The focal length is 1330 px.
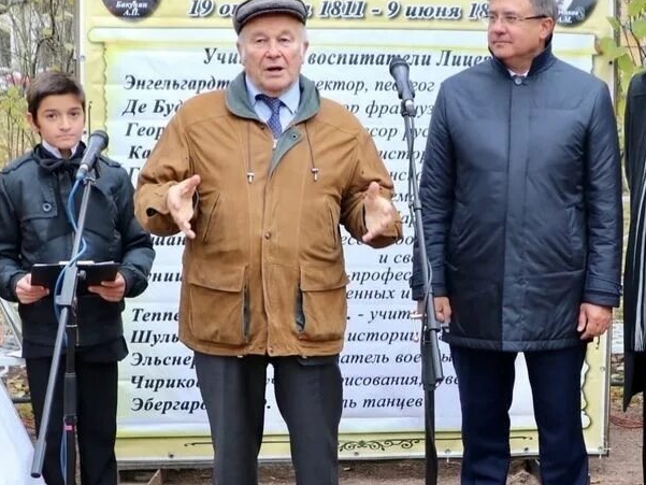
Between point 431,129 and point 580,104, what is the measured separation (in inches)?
20.9

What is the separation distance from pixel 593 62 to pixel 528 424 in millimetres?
1666

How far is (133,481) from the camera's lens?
601 cm

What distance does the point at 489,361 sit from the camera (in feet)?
15.3

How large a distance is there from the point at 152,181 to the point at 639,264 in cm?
172

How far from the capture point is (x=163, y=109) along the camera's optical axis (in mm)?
5811

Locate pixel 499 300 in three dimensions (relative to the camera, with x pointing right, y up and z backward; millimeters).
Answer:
(602, -198, -4503)

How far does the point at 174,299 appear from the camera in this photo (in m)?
5.89

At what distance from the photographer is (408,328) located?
5971 mm

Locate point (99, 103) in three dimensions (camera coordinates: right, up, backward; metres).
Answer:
(-0.94, 0.59, -5.78)

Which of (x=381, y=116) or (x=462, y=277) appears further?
(x=381, y=116)

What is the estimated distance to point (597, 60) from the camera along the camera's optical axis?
5833mm

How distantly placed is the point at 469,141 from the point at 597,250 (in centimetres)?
58

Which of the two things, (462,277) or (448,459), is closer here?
(462,277)

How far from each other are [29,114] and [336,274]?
125cm

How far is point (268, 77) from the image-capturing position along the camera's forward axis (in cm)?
431

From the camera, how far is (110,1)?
19.0 feet

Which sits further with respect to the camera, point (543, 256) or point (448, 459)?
point (448, 459)

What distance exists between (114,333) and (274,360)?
0.68m

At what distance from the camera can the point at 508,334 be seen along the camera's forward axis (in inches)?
178

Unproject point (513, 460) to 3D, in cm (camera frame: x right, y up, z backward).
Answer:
(90, -103, -620)
